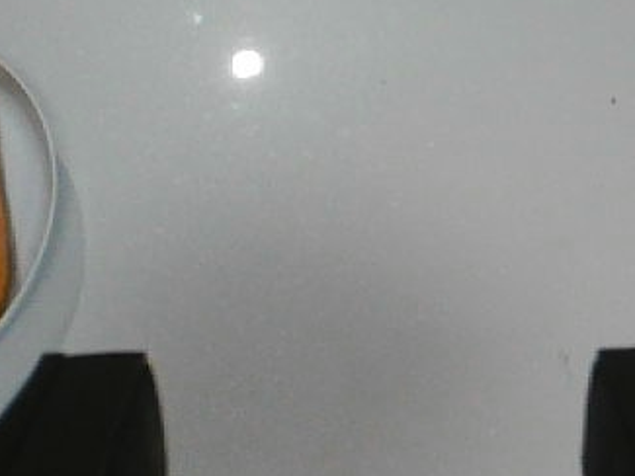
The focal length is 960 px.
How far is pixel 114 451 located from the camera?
0.096m

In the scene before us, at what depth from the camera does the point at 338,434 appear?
37.1 cm

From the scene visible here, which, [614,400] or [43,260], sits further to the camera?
[43,260]

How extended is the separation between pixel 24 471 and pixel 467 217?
1.042 feet

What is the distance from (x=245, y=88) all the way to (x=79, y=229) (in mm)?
93

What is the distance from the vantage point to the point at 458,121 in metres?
0.410

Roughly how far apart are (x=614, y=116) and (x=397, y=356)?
0.140 meters

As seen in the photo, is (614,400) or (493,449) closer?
(614,400)

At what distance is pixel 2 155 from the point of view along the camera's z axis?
420 mm

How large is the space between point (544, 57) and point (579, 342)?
12.8 centimetres

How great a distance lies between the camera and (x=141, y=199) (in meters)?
0.409

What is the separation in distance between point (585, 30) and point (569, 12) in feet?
0.037

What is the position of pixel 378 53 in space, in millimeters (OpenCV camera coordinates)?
(27, -83, 425)

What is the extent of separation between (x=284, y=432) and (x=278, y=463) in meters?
0.011

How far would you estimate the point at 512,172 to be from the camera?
40.0 centimetres

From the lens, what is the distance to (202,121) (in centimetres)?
42.0

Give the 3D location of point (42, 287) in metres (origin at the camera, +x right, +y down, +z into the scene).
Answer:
(-0.112, 0.020, 0.400)

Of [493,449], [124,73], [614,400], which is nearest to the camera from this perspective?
[614,400]

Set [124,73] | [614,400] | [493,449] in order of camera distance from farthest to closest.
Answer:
[124,73], [493,449], [614,400]

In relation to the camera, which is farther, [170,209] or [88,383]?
[170,209]

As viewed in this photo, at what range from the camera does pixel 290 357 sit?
0.382 m

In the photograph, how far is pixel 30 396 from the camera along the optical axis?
10.3 cm

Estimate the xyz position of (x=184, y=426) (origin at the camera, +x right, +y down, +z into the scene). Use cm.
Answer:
(-5.0, 7.1, 37.6)
